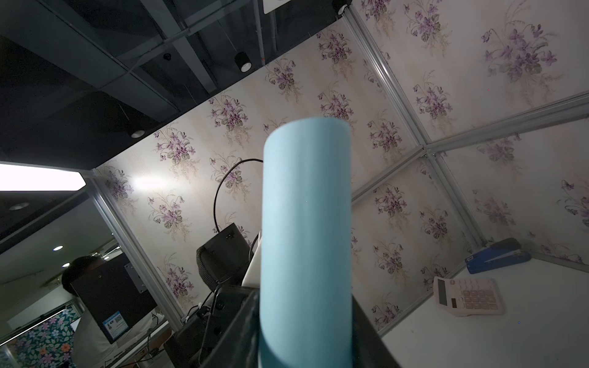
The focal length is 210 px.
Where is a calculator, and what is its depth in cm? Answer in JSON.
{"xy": [468, 294], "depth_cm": 59.2}
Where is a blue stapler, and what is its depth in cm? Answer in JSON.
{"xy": [497, 254], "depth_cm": 63.1}
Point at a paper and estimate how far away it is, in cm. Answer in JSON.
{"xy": [306, 223], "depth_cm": 6.9}
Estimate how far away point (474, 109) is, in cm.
57.4
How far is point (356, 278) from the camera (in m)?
0.76
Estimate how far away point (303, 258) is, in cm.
6.8
